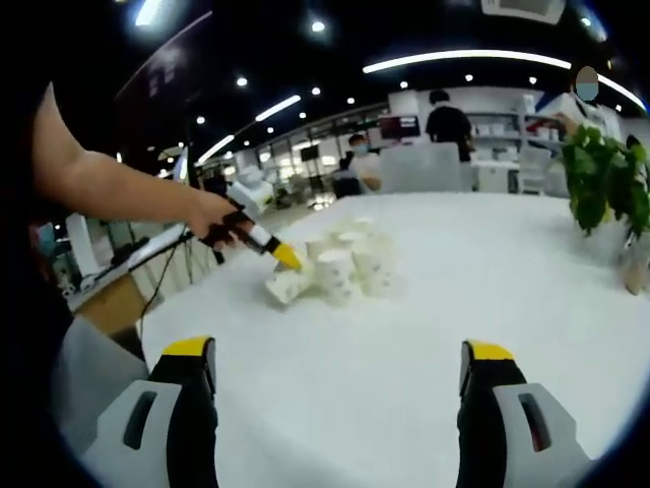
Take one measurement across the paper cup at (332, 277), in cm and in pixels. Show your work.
Actual span ~ 6.2 cm
Edges: (316, 280), (353, 274)
Span in pixels = sqrt((353 - 316)**2 + (280 - 274)**2) = 37 px
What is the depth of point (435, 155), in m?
0.954
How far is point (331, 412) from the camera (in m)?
0.174
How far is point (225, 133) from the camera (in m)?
4.592
